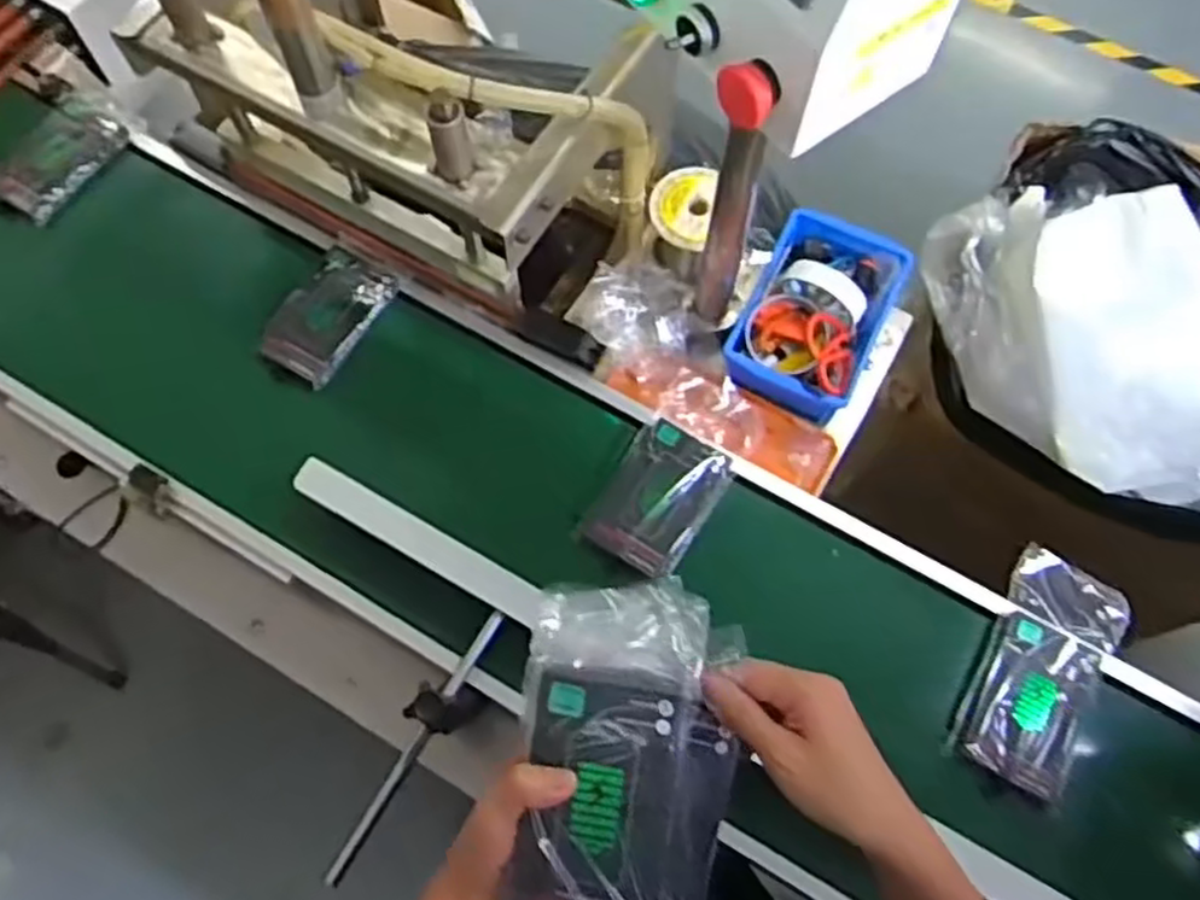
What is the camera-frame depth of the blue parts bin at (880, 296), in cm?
94.5
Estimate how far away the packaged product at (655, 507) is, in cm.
81.8
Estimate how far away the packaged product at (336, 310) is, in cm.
88.4
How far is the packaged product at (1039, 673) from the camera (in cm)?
77.0
